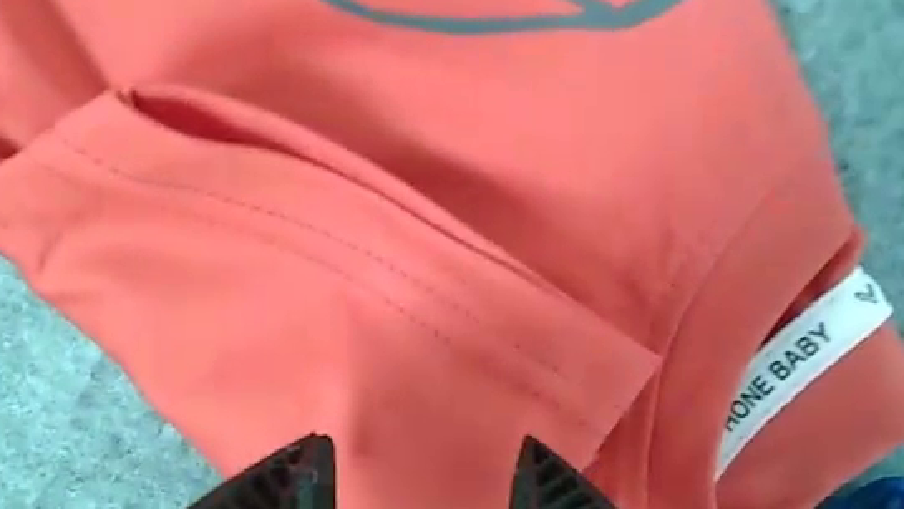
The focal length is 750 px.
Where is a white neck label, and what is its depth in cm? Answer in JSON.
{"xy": [803, 373], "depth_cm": 14.9}
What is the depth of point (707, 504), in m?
0.16
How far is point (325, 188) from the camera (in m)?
0.14
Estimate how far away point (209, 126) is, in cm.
13.9
